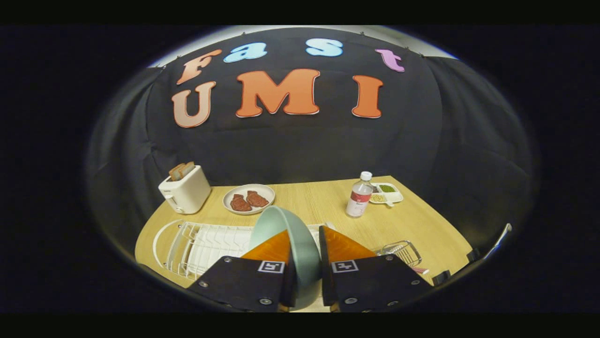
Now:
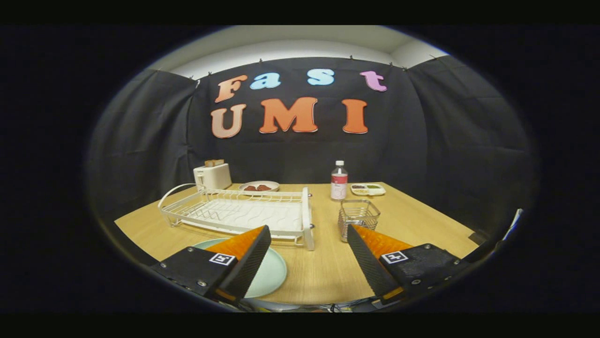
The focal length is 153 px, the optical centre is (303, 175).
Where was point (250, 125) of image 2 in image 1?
[223, 107]
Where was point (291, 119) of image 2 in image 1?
[281, 98]
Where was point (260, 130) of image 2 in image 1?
[238, 114]
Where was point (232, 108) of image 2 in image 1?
[198, 88]
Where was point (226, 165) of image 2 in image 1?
[198, 169]
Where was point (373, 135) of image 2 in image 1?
[387, 121]
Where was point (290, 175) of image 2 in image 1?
[281, 172]
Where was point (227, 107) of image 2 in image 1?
[191, 88]
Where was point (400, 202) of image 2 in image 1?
[417, 214]
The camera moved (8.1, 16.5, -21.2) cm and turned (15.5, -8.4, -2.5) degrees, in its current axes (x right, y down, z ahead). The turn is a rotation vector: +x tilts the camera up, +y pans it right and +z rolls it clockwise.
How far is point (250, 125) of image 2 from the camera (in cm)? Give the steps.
Same point in image 1: (223, 107)
Lens distortion: too large to triangulate
Depth by eye ≈ 86.2 cm
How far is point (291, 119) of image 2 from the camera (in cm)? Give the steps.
Same point in image 1: (281, 98)
Lens distortion: too large to triangulate
Depth by eye ≈ 83.3 cm
